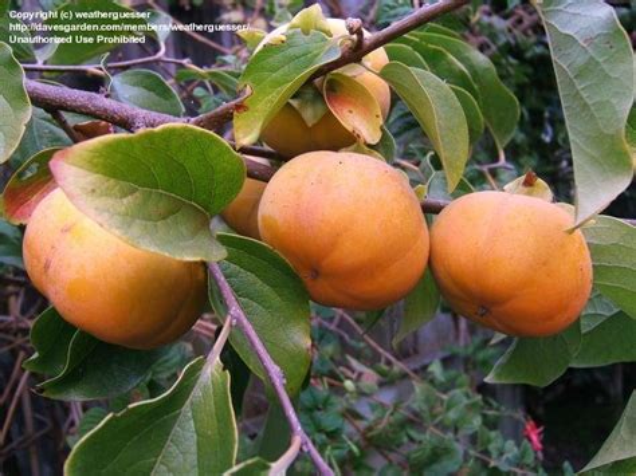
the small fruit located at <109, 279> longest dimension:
75 millimeters
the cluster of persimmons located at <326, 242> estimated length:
232 millimeters
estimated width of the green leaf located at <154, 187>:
46 millimeters
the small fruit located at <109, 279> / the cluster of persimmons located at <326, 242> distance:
89 millimeters
